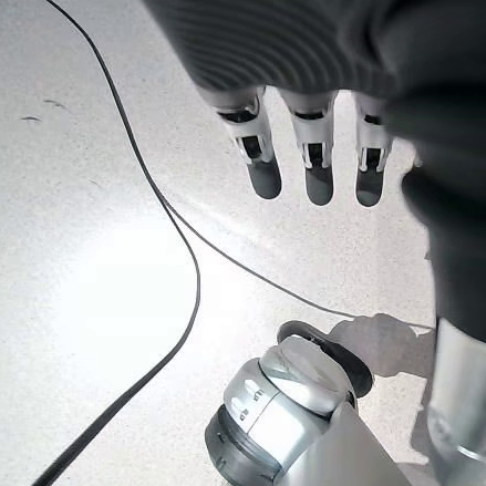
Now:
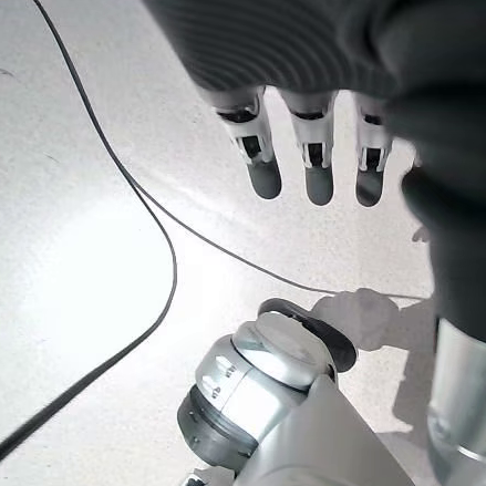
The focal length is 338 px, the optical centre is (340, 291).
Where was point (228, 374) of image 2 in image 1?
[256, 398]
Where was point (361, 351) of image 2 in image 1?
[377, 377]
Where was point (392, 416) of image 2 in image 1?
[408, 446]
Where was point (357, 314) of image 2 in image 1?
[374, 340]
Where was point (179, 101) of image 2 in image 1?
[215, 133]
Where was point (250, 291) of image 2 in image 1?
[271, 312]
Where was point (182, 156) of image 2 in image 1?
[214, 184]
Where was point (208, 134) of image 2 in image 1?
[239, 164]
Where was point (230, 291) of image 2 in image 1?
[252, 312]
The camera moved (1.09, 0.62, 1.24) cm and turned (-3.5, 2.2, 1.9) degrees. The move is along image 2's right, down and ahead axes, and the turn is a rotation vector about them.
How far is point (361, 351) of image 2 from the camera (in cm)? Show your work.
In image 1: (377, 377)
Lens distortion: small
Corrected for the turn = (377, 377) rotated by (3.5, -2.2, -1.9) degrees = (366, 354)
Shift in x = 366 - 361 = 5 px, too small to triangulate
Depth ~ 64.5 cm
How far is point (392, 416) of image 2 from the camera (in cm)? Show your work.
In image 1: (408, 446)
Lens distortion: small
Corrected for the turn = (408, 446) rotated by (3.5, -2.2, -1.9) degrees = (398, 419)
Shift in x = 398 - 392 = 6 px, too small to triangulate
Depth ~ 64.9 cm
